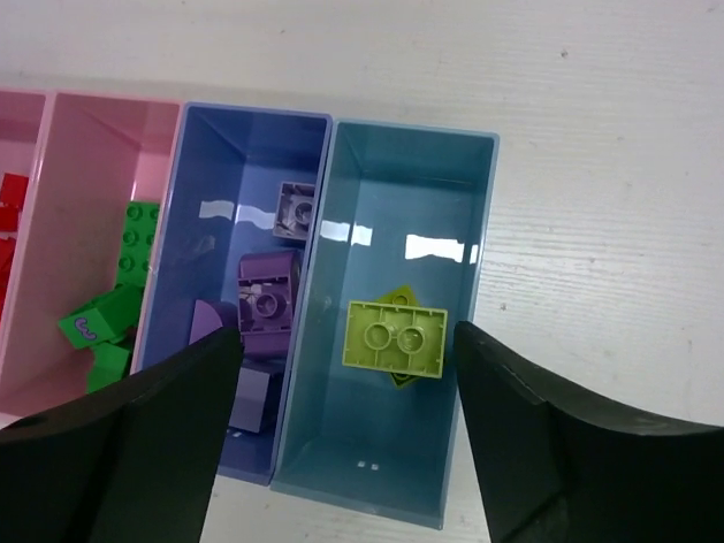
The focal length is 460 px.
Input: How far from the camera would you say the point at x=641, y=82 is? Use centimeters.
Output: 25.8 centimeters
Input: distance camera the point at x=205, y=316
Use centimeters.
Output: 24.6 centimeters
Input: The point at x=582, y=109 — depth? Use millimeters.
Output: 262 millimeters
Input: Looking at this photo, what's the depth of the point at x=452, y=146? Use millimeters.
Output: 214 millimeters
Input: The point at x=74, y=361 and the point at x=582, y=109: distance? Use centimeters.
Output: 33.4 centimeters
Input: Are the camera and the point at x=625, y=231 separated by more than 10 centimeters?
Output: yes
